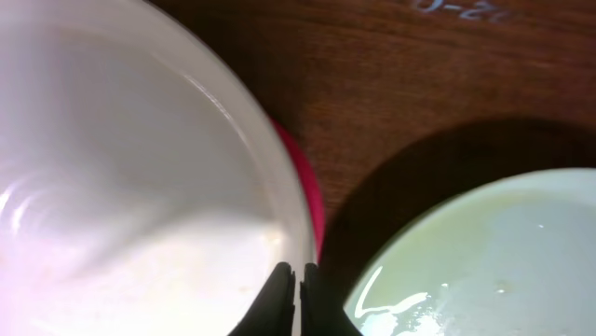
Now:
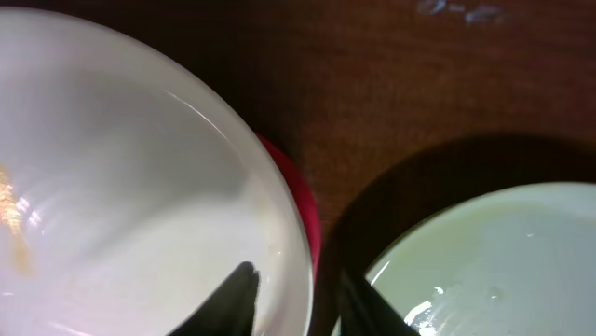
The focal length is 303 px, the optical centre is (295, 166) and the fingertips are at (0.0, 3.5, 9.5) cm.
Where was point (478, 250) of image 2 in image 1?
[485, 242]
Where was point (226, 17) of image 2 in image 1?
out of view
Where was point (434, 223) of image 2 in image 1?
[442, 212]
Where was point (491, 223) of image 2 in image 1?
[500, 213]
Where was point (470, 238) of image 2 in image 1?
[478, 229]
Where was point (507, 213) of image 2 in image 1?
[518, 202]
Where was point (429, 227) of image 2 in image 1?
[436, 216]
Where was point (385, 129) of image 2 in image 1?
[393, 109]
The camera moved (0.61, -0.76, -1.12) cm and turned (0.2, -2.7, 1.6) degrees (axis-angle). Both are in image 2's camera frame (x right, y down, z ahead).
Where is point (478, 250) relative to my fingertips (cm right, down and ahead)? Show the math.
Same point in image 1: (485, 242)
Lens distortion: small
With the camera's turn undone = (485, 242) rotated by (-0.2, 2.7, -1.6) degrees = (508, 240)
Shift in x = 508 − 478 = 30 px
Pixels from centre = 508 − 295 = 213 px
Depth = (focal length × move right − pixels from centre × move ahead) ÷ shift = (303 × 0.61 − 213 × (-1.12)) ÷ 30 = (184.83 − (-238.56)) ÷ 30 = 423.39 ÷ 30 = 14.1 cm
Right of the camera = (x − centre x) × depth ÷ focal length = (478 − 295) × 14.1 ÷ 303 = 8.5 cm
Down from the camera = (y − centre y) × depth ÷ focal length = (250 − 166) × 14.1 ÷ 303 = 3.9 cm
From the fingertips = (right, down, depth) − fingertips = (8.5, 3.9, 14.1) − (0.0, 3.5, 9.5) = (8.5, 0.4, 4.6) cm
Would closing now pinch that exact spot? no
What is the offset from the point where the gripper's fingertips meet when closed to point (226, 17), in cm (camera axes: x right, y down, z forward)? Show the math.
Same point in image 1: out of view, so can't triangulate
Depth by eye ≈ 13.0 cm
Right of the camera = (x − centre x) × depth ÷ focal length = (226 − 295) × 13.0 ÷ 303 = -3.0 cm
Down from the camera = (y − centre y) × depth ÷ focal length = (17 − 166) × 13.0 ÷ 303 = -6.4 cm
From the fingertips = (right, down, depth) − fingertips = (-3.0, -6.4, 13.0) − (0.0, 3.5, 9.5) = (-3.0, -9.9, 3.5) cm
Would closing now pinch that exact spot? no
